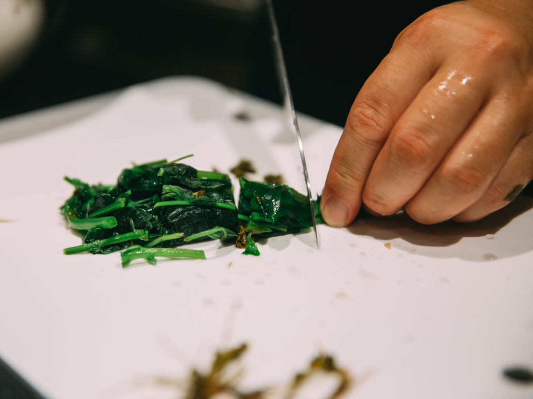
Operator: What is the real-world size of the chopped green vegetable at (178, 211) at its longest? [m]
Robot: 0.120 meters
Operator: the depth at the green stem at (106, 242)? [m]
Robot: 0.232 meters
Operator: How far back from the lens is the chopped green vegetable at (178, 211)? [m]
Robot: 0.239 meters
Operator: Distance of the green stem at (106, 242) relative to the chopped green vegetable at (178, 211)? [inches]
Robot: 1.4 inches
